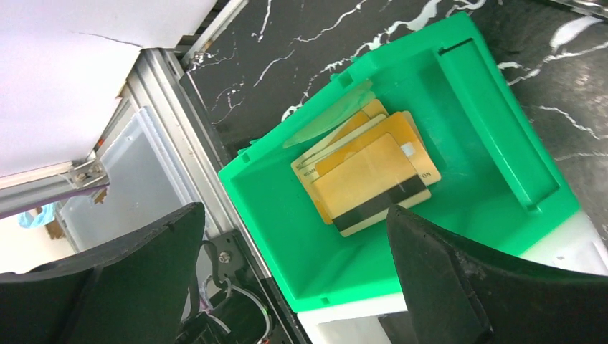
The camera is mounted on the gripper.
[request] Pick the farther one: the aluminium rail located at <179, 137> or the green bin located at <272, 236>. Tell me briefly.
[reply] The aluminium rail sits farther back.
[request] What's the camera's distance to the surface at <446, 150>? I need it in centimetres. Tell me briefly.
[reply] It's about 20.9 cm away.
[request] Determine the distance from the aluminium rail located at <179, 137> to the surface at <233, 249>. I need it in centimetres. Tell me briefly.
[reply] 15.2 cm or so.
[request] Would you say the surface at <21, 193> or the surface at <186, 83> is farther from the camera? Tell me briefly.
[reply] I think the surface at <21, 193>.
